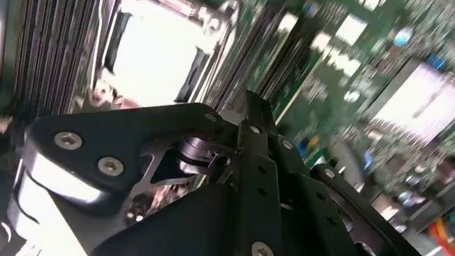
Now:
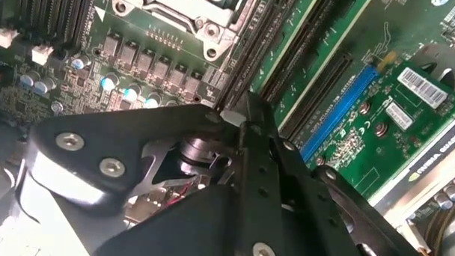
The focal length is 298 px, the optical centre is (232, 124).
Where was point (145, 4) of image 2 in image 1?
[115, 97]
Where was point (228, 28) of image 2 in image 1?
hidden
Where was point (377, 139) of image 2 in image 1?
hidden
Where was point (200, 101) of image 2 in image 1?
hidden
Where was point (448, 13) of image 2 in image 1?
[360, 106]
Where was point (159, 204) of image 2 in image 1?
hidden
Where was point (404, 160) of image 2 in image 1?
hidden
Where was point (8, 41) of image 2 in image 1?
[5, 126]
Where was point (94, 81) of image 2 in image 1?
hidden
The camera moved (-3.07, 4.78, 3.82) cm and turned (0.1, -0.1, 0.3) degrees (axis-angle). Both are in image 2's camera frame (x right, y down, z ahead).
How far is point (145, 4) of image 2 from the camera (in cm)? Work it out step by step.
In image 1: (115, 97)
Lens distortion: small
Corrected for the turn = (115, 97) rotated by (-0.1, 0.1, -0.3) degrees = (115, 98)
Disparity in y = 98 - 4 = 94 px
Pixels from centre = 98 - 124 = -26 px
Depth = (focal length * move down - pixels from centre * move ahead) / disparity = (298 * 4.78 - (-26) * 3.82) / 94 = (1424.44 - (-99.32)) / 94 = 1523.76 / 94 = 16.2 cm
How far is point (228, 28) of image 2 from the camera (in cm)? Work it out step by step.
In image 1: hidden, so can't triangulate
Depth ~ 16.5 cm
